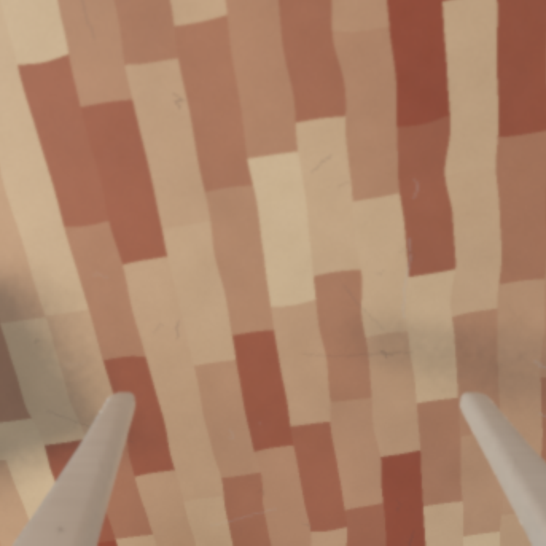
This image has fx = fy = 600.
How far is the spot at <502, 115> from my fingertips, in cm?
8.6 centimetres, roughly.
